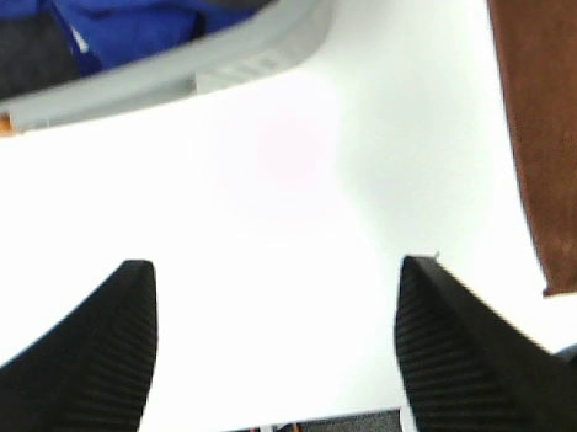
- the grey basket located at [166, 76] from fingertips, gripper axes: left: 0.034 m / up: 0.021 m / forward: 0.094 m
